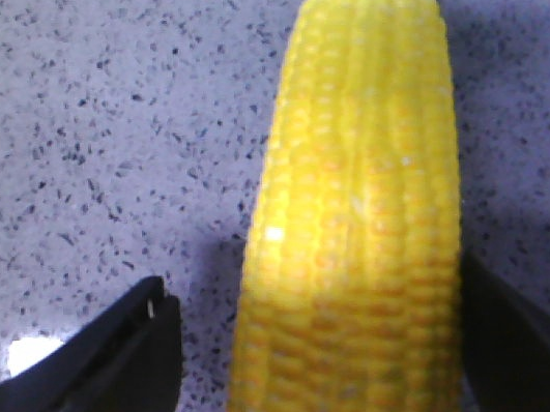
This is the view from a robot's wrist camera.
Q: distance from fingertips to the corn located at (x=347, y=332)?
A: My estimate: 0.019 m.
